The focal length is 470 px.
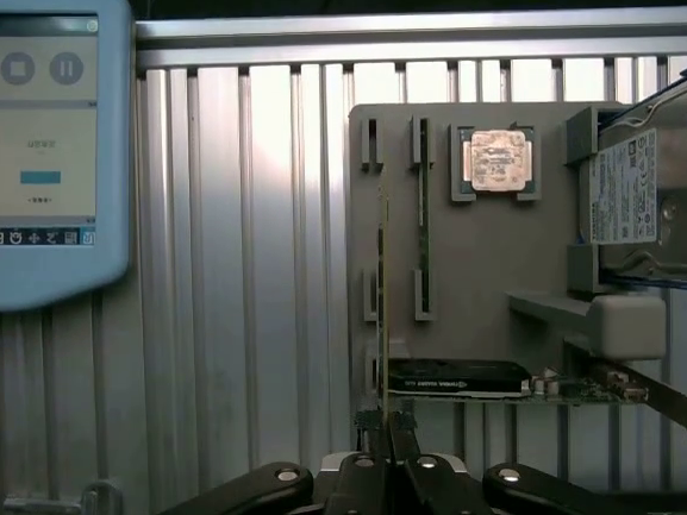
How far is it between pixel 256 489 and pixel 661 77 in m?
0.412

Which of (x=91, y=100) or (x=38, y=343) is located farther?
(x=38, y=343)

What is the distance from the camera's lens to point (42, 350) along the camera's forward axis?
0.365 meters

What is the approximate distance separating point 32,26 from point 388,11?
100.4 centimetres

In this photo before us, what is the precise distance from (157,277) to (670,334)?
396 millimetres

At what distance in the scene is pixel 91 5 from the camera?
1.091 ft

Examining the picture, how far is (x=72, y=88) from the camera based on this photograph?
0.334 meters

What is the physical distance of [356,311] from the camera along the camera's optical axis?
352mm

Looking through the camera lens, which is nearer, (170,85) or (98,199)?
(98,199)

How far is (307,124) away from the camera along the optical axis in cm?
36.0

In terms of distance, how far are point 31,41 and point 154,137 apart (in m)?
0.100

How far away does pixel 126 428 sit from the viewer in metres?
0.362

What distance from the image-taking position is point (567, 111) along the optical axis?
0.345 m

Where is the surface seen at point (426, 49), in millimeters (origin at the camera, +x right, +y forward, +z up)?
(64, 357, 159)

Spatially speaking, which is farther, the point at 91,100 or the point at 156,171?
the point at 156,171

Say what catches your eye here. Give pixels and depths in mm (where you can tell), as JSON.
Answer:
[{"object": "hard drive", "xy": [667, 187], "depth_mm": 238}, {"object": "pendant screen", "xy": [48, 139], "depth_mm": 334}, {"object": "ram", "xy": [381, 319]}]

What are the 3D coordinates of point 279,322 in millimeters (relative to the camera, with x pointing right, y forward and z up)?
(-49, 358, -50)

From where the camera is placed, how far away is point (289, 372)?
0.358 m
